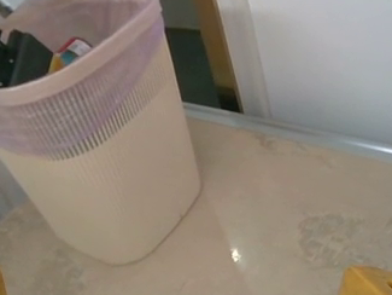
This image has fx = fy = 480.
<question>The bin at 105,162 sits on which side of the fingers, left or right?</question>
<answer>left</answer>
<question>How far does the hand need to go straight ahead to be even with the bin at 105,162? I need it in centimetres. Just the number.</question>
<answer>38.5</answer>
